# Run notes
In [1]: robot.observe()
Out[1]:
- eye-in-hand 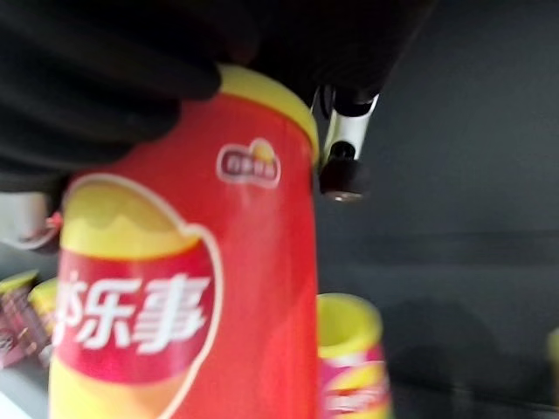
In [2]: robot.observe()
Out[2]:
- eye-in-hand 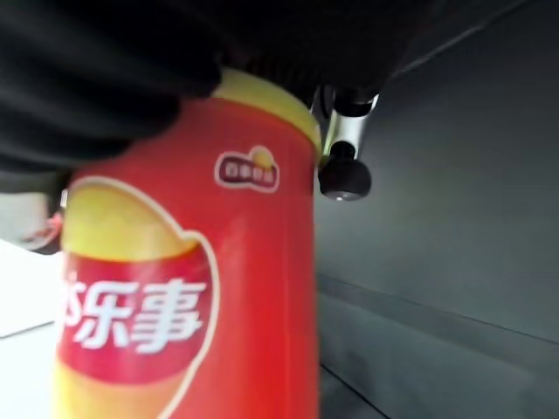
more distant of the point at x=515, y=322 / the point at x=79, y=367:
point at x=515, y=322
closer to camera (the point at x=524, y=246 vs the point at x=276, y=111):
point at x=276, y=111
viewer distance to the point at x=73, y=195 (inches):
2.6
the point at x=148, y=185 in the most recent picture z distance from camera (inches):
2.4
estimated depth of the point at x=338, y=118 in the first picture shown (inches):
4.0
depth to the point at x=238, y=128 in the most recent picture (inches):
2.6
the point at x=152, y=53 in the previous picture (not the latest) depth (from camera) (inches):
1.9
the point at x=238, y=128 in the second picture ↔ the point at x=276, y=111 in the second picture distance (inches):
0.5
